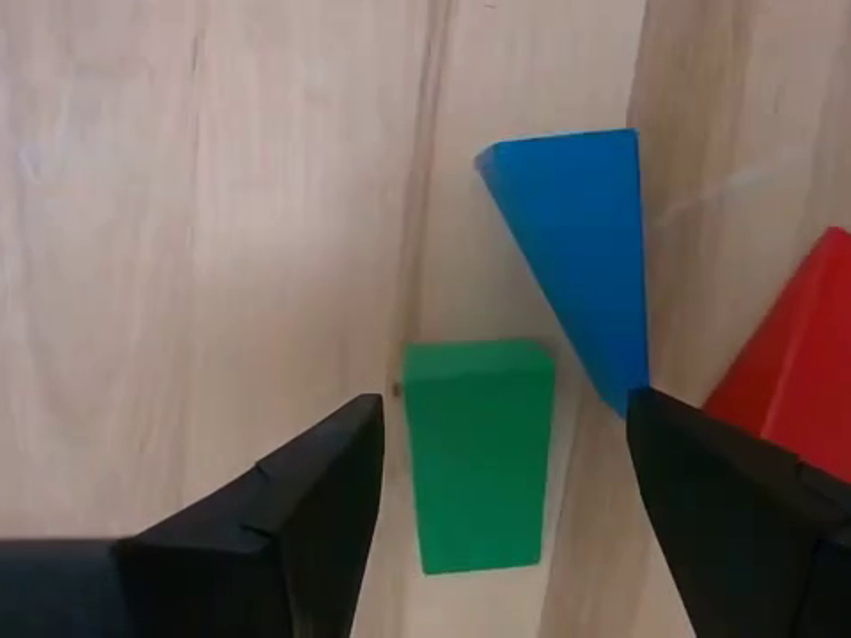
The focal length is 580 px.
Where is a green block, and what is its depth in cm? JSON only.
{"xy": [477, 454], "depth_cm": 12.4}
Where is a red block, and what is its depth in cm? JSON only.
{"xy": [819, 355], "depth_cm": 12.8}
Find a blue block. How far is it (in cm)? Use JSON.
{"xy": [578, 248], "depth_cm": 10.1}
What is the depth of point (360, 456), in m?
0.088
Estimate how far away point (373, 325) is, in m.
0.133
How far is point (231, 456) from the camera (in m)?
0.137
